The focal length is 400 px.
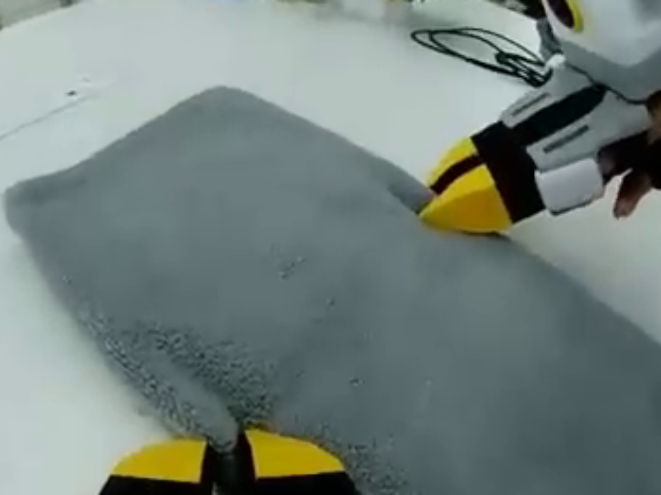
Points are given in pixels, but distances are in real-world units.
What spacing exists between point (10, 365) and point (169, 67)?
32.6cm

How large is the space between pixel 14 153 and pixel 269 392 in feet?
0.85

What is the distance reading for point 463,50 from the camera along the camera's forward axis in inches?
21.61

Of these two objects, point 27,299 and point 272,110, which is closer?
point 27,299

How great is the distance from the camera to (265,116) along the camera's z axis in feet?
0.78

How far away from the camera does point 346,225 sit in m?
0.18

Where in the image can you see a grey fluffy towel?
(350, 305)

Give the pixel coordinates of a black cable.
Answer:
(503, 50)

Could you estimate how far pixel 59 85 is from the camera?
0.31m

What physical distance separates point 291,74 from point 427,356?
303mm

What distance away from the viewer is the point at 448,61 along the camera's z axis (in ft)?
1.58

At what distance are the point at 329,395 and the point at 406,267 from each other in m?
0.07

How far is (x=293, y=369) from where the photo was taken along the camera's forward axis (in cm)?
13.0

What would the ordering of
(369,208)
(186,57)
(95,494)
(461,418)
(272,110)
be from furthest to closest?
(186,57) > (272,110) > (369,208) > (461,418) > (95,494)

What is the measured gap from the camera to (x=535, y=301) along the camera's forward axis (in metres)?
0.17

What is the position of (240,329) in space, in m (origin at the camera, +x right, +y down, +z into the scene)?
(-0.031, 0.029, 0.135)

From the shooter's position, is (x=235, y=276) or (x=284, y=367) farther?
(x=235, y=276)

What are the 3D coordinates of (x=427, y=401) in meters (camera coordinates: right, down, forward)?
(0.036, 0.053, 0.131)

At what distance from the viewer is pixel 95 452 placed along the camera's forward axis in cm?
10.8
